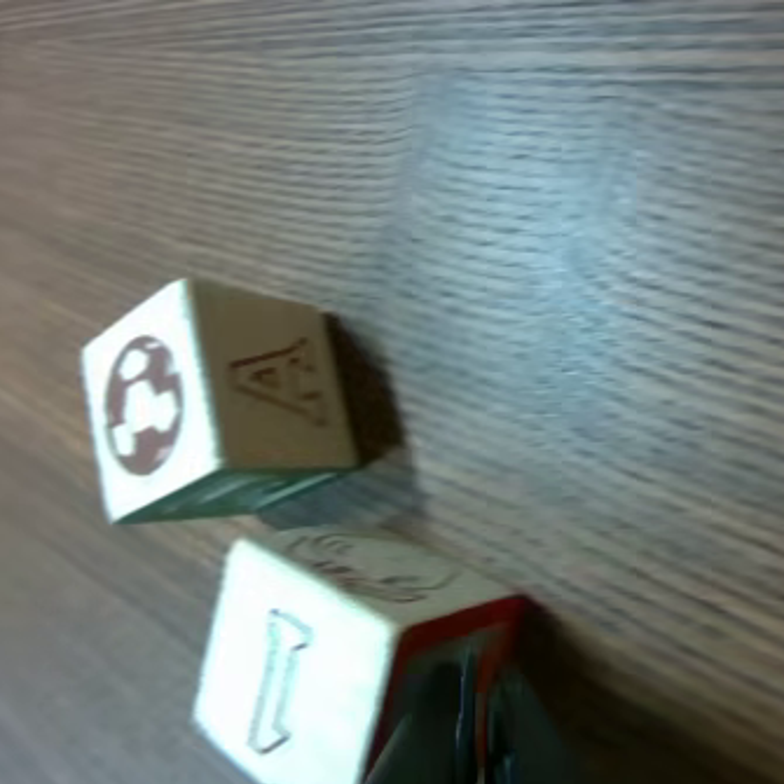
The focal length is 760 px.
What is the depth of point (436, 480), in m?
0.123
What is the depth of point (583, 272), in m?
0.110
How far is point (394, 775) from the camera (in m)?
0.064
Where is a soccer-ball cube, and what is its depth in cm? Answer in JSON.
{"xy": [207, 401], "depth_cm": 10.9}
